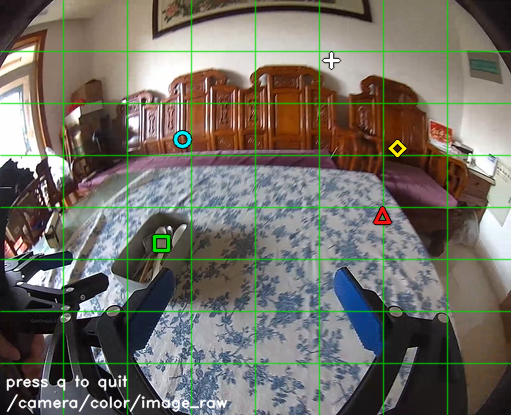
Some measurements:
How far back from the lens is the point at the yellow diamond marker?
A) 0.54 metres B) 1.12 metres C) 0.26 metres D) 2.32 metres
B

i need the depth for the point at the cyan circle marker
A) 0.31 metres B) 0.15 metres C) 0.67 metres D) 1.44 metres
D

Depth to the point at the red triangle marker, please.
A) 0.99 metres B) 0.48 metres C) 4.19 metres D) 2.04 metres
B

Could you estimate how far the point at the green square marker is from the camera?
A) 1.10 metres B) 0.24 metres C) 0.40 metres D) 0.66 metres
C

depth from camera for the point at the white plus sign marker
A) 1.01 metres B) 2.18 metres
A

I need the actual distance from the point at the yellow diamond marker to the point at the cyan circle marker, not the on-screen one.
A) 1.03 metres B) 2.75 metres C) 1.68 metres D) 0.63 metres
C

